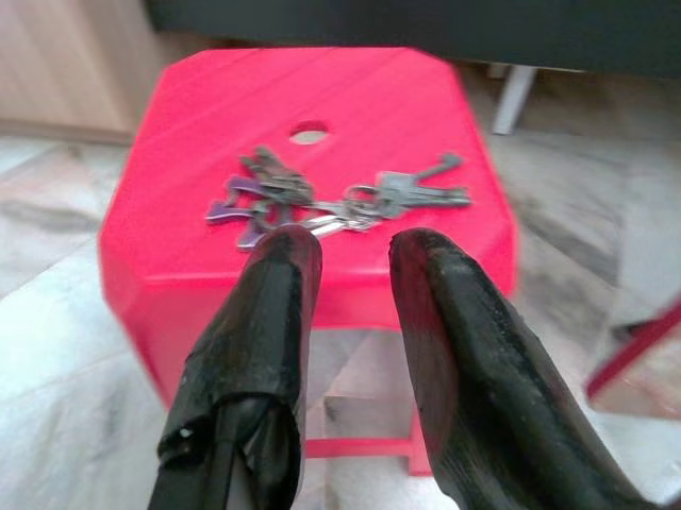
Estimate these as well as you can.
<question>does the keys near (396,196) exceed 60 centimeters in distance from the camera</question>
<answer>No.</answer>
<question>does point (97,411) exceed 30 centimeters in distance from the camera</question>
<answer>Yes.</answer>
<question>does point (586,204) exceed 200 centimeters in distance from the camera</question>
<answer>No.</answer>
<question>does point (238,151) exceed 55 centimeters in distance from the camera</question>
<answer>No.</answer>
